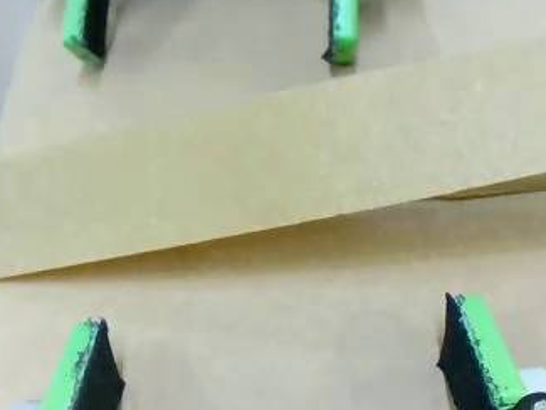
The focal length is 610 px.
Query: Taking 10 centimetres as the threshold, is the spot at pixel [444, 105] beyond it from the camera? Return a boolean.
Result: True
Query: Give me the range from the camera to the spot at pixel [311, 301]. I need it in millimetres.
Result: Close to 166 millimetres.
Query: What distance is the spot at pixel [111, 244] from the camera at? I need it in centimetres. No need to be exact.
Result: Depth: 18 centimetres.
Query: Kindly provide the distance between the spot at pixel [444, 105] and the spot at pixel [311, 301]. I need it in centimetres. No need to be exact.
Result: Close to 7 centimetres.
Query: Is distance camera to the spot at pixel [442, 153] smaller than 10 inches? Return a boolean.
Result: True
